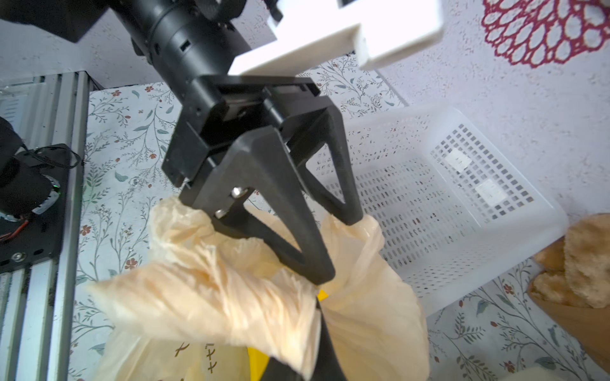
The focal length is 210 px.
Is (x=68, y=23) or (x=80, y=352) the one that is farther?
(x=80, y=352)

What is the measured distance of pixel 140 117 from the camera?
441mm

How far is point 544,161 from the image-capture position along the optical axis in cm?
38.4

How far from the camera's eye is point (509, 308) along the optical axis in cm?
33.8

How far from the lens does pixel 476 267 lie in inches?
10.32

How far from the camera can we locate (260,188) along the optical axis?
0.311 ft

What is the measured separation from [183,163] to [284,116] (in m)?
0.056

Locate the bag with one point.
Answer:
(214, 297)

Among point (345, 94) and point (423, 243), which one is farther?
point (345, 94)

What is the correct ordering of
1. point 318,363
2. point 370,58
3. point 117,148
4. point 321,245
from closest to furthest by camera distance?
point 318,363 → point 370,58 → point 321,245 → point 117,148

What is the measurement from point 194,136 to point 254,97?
0.113 feet

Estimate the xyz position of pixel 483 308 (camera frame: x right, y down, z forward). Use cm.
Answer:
(28.4, 17.9, 33.4)

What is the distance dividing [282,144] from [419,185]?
419 mm

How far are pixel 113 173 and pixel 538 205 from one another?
0.699 meters

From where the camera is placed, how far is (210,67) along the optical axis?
0.114 meters

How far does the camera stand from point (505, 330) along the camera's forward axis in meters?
0.322

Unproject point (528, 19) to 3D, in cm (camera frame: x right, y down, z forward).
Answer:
(37.6, -25.9, 35.4)

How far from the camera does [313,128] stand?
150 millimetres
